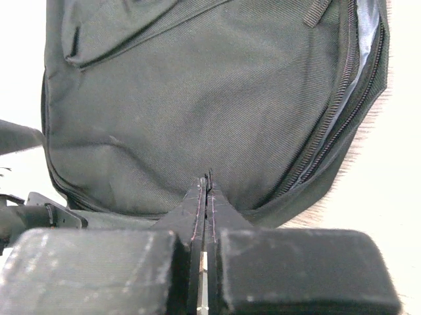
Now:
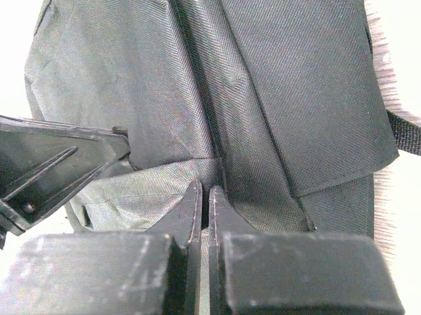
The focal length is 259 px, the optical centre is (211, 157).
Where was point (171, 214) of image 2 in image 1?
on the gripper
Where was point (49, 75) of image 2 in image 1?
out of view
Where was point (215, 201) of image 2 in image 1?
moved
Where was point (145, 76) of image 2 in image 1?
out of view
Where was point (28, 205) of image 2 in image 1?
out of view
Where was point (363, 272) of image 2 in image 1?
on the gripper
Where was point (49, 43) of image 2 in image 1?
out of view
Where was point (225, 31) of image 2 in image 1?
out of view
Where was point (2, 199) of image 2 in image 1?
out of view
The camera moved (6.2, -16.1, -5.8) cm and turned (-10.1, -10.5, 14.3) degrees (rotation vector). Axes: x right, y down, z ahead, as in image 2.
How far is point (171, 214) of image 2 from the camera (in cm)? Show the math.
Match in image 1: it moves with the camera, so can't triangulate
Estimated depth: about 9.5 cm
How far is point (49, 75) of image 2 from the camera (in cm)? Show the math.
Match in image 1: out of view, so can't triangulate
Estimated depth: about 26.4 cm
